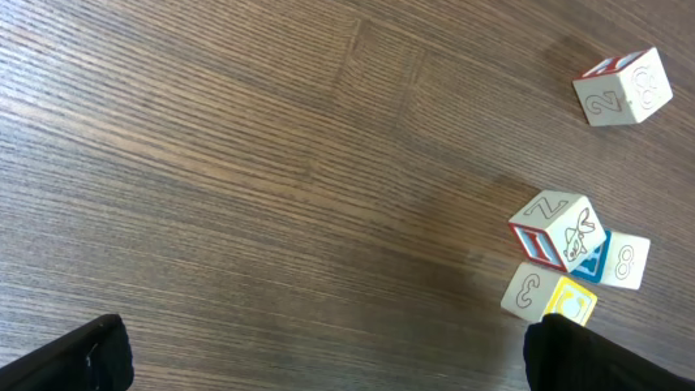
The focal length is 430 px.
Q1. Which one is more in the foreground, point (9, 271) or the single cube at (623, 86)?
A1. Point (9, 271)

